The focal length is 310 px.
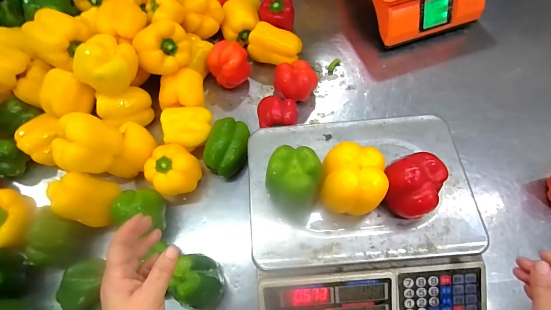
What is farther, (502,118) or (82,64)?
(502,118)

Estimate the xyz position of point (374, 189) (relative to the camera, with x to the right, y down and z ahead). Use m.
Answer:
(0.123, 0.043, 0.386)

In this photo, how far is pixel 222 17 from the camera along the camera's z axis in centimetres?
65.8

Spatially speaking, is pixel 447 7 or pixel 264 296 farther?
pixel 447 7

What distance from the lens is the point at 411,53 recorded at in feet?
2.255

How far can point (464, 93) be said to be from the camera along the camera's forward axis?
62.4cm

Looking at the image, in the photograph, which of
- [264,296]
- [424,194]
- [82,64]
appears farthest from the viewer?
[82,64]

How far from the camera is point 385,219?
443 millimetres

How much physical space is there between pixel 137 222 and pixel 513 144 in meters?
0.651

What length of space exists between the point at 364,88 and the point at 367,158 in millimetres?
305

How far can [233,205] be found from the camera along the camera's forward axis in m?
0.569

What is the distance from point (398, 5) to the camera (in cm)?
62.2

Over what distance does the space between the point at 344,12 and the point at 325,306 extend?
0.640m

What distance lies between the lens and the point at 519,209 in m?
0.530

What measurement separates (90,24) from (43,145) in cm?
23.7

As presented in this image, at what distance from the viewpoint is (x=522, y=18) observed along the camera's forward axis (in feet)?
2.269

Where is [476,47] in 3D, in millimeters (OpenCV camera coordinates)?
(438, -233, 676)

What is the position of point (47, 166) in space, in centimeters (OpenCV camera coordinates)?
(-44.8, 2.2, 60.9)

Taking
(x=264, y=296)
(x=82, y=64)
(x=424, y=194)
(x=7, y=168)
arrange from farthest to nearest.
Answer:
(x=7, y=168) → (x=82, y=64) → (x=264, y=296) → (x=424, y=194)

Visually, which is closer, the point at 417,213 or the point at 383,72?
the point at 417,213

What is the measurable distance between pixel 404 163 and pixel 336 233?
13.4 cm

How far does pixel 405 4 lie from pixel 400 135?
30.9cm

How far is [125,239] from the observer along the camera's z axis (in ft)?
1.129
